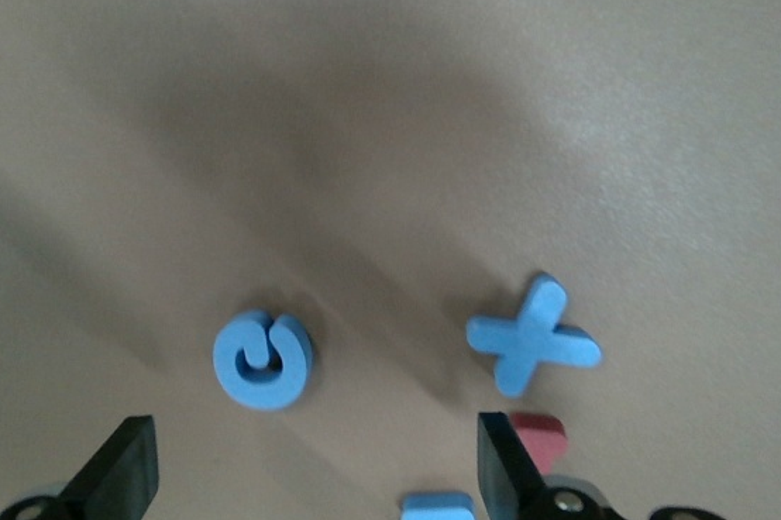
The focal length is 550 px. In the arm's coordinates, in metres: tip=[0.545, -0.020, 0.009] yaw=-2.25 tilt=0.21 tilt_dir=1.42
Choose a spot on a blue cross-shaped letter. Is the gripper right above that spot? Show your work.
Blue cross-shaped letter: at (530, 340)
Where the gripper would land: (330, 391)
Gap right in the picture ≈ 0.061 m
Gap up in the picture ≈ 0.025 m
Picture right, in the arm's axes = (cos(yaw), sin(yaw)) = (cos(-2.25), sin(-2.25)) = (-0.628, -0.778)
Picture up, in the arm's axes = (-sin(yaw), cos(yaw)) = (0.778, -0.628)
Move = gap right × picture right + gap up × picture up = 0.061 × (-0.628, -0.778) + 0.025 × (0.778, -0.628) = (-0.019, -0.063) m
New position = tip + move = (0.545, -0.020) + (-0.019, -0.063) = (0.526, -0.083) m
Length of the move = √((-0.019)² + (-0.063)²) = 0.066 m
Lined up (within 0.02 m)? 0.066 ≥ 0.02, so no
